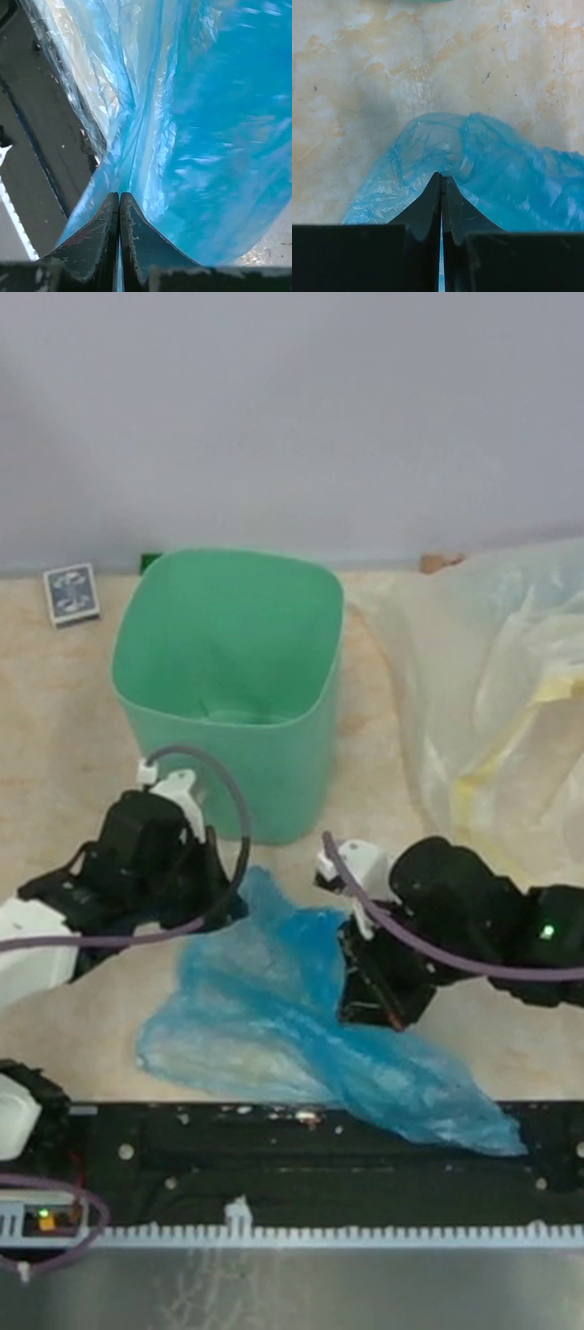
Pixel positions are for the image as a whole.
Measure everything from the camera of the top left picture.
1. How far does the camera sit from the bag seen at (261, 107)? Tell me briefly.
About 201 millimetres.
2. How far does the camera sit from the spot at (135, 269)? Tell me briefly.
About 69 millimetres.
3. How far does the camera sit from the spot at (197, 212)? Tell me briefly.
About 207 millimetres.
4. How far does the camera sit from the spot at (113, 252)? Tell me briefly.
About 95 millimetres.
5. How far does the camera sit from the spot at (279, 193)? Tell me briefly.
About 211 millimetres.
